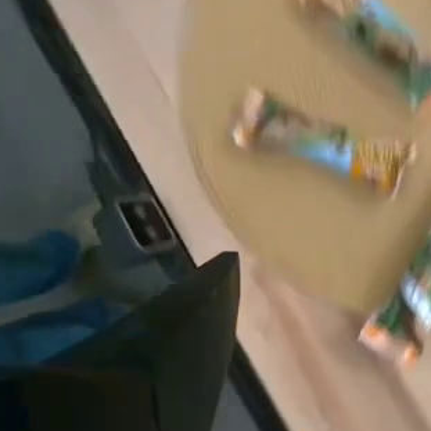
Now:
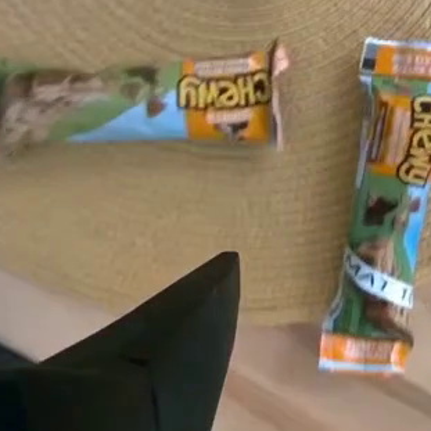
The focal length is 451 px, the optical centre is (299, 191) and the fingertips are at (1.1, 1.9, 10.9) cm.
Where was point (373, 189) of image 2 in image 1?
out of view
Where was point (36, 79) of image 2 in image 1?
[289, 114]
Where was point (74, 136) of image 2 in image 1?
[294, 149]
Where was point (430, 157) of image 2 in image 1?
out of view
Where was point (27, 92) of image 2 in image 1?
[283, 119]
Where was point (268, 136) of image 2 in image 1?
[388, 192]
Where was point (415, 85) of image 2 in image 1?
out of view
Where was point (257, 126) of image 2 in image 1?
[385, 184]
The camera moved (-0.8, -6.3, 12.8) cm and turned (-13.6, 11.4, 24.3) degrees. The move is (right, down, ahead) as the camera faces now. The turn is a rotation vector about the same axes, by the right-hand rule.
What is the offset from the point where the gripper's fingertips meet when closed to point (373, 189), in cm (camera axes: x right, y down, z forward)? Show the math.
Same point in image 1: out of view, so can't triangulate
Estimated depth ≈ 17.4 cm
Right of the camera = (x − centre x) × depth / focal length = (373 − 299) × 17.4 / 451 = 2.9 cm
Down from the camera = (y − centre y) × depth / focal length = (189 − 191) × 17.4 / 451 = -0.1 cm
Offset = (right, down, depth) − fingertips = (2.9, -0.1, 17.4) − (1.1, 1.9, 10.9) = (1.8, -2.0, 6.5) cm
Between the fingers? no
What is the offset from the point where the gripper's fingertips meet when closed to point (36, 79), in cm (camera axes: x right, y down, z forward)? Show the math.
Same point in image 1: (289, 114)
Lens distortion: small
With the camera's turn undone = (289, 114) rotated by (13.6, -11.4, -24.3) degrees = (137, 28)
Shift in x = 137 − 36 = 101 px
Pixels from centre = 137 − 299 = -162 px
Depth = (focal length × move right − pixels from centre × move ahead) / shift = (451 × (-0.8) − (-162) × 12.8) / 101 = (-360.8 − (-2073.6)) / 101 = 1712.8 / 101 = 17.0 cm
Right of the camera ≈ -10.1 cm
Down from the camera ≈ -4.3 cm
Offset = (right, down, depth) − fingertips = (-10.1, -4.3, 17.0) − (1.1, 1.9, 10.9) = (-11.2, -6.2, 6.1) cm
Between the fingers? no
